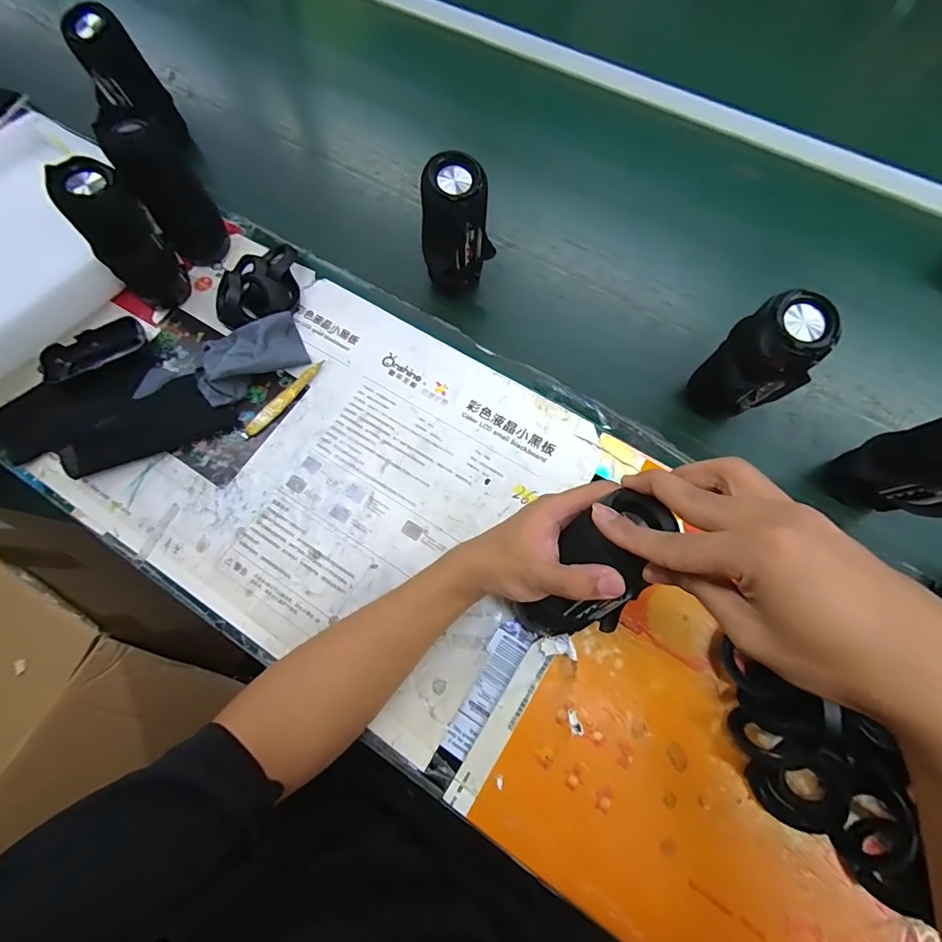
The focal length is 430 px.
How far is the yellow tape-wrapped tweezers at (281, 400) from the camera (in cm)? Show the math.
Edge pixels: (244, 436), (321, 365)
Real span across the view ≈ 11.8 cm
Span in the image = √((321 − 244)² + (436 − 365)²) = 105 px
Depth = focal length × real span / span in the image = 430 × 11.8 / 105 = 48.3 cm
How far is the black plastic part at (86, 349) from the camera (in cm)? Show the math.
Edge pixels: (39, 370), (143, 328)
Real span across the view ≈ 12.9 cm
Span in the image = √((143 − 39)² + (370 − 328)²) = 112 px
Depth = focal length × real span / span in the image = 430 × 12.9 / 112 = 49.5 cm
